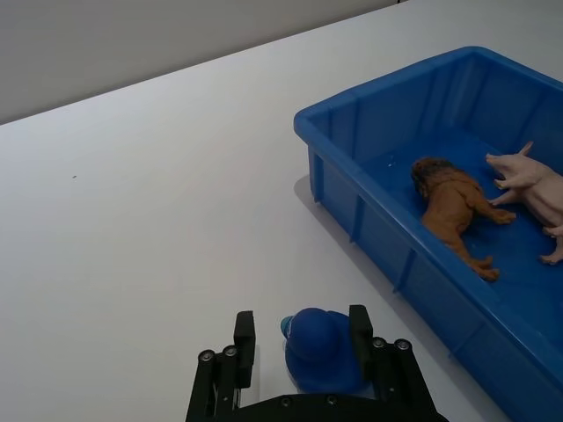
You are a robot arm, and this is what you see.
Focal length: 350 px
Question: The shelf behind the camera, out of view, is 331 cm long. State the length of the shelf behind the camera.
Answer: The shelf behind the camera is 331 cm long.

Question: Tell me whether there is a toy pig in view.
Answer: Yes, there is.

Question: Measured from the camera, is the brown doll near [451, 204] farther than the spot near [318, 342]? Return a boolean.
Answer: true

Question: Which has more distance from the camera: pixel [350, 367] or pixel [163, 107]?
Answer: pixel [163, 107]

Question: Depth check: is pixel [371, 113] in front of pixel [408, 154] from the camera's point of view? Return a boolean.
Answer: true

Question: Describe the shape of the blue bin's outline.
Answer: It looks like a rectangular open-topped box with rounded corners.

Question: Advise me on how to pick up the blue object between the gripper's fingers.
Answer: Center the fingers on either side of its rounded top and close them gently so it doesn't slip.

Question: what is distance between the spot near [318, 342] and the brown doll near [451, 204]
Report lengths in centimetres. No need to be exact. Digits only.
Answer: 13

